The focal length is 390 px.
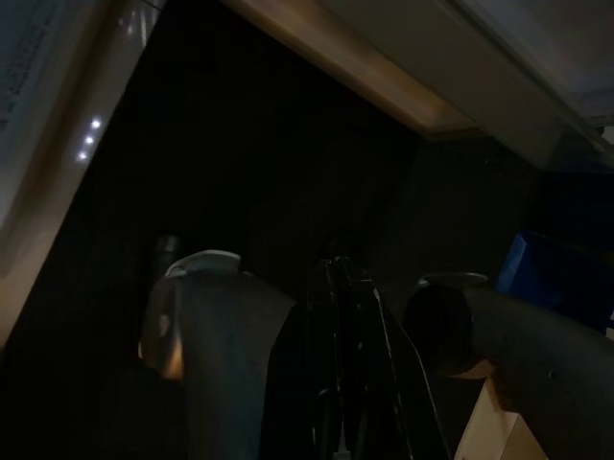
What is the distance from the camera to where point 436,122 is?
2.289 feet

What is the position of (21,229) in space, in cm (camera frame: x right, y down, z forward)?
(-40.1, 0.1, 53.9)

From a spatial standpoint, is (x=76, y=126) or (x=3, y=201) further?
(x=76, y=126)

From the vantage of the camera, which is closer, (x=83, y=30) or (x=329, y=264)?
(x=329, y=264)

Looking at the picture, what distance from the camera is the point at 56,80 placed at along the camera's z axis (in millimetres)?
453

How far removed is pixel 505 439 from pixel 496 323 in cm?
73.9

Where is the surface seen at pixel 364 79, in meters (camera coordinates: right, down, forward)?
(0.090, -0.251, 0.652)

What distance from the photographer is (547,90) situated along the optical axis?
13.37 inches

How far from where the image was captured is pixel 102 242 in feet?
1.918

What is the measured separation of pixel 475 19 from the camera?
0.290 meters

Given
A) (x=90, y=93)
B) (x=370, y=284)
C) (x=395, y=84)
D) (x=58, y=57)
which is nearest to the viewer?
(x=370, y=284)

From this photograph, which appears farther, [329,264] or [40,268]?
[40,268]

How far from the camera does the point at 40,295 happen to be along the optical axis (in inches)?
22.26

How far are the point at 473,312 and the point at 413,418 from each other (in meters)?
0.318

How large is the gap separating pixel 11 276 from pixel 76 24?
35.2 cm

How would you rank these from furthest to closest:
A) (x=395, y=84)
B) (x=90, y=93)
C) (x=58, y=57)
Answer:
(x=395, y=84)
(x=90, y=93)
(x=58, y=57)

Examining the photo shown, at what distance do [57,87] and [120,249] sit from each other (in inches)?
9.54

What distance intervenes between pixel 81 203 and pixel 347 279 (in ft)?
1.928

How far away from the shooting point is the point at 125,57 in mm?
555

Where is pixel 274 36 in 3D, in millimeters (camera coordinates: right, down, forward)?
(-57, -307, 621)

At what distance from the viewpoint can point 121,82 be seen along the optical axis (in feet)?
1.834

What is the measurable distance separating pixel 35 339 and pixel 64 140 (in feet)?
0.971

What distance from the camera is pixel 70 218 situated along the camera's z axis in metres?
0.563
